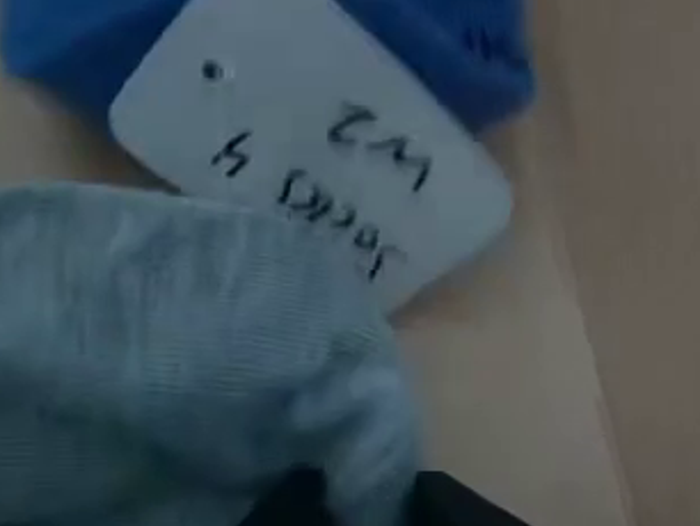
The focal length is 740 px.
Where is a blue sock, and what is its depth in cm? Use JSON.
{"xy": [94, 28], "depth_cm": 10.7}
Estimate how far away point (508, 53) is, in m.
0.11
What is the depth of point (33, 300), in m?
0.10
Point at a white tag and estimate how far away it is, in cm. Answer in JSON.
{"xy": [273, 110], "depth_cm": 10.3}
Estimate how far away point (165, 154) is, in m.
0.11
